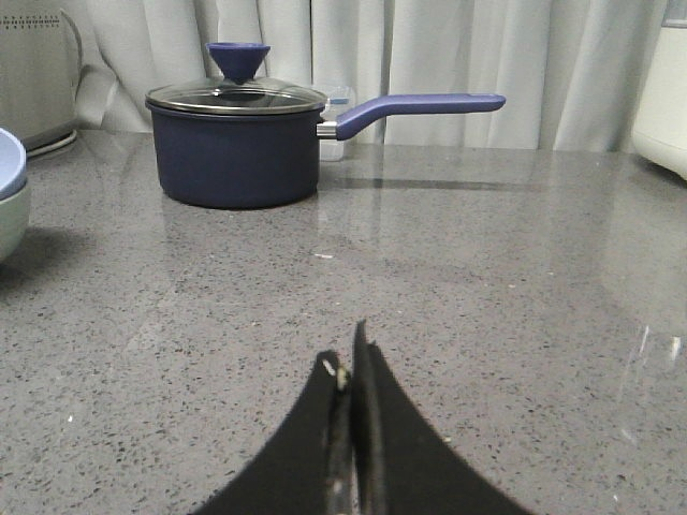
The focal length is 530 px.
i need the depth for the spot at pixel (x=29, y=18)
58.4 cm

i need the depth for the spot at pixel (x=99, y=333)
29.5 cm

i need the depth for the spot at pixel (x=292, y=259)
39.1 cm

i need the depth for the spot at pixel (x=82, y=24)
76.4 cm

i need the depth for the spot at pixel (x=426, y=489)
6.5 cm

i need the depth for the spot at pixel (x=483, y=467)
21.6 cm

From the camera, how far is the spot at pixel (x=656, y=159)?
61.9 cm

